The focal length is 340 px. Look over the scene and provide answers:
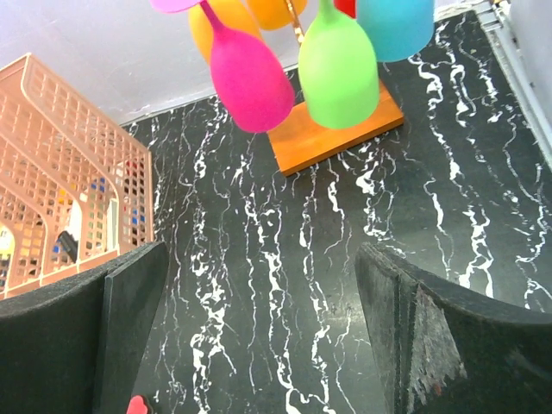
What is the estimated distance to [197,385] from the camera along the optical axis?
0.493 m

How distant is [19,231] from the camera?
0.643m

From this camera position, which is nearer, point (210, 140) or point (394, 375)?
point (394, 375)

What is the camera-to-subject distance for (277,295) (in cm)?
50.4

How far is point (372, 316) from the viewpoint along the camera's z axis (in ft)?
0.406

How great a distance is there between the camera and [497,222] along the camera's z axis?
43.8 cm

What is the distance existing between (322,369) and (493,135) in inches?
16.05

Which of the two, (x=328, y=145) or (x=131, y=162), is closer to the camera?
(x=328, y=145)

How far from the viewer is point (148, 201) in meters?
0.658

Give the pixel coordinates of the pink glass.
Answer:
[250,82]

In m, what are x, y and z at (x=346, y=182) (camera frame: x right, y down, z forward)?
(0.110, -0.044, 0.537)

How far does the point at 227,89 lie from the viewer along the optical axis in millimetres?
353

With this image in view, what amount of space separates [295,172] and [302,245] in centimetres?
12.9

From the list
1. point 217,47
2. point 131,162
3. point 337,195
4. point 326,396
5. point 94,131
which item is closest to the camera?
point 217,47

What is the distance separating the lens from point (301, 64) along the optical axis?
0.328m

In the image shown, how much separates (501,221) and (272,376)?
1.203ft

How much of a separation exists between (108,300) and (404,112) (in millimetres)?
554

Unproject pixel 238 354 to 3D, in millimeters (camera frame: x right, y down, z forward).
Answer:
(-55, 209, 489)
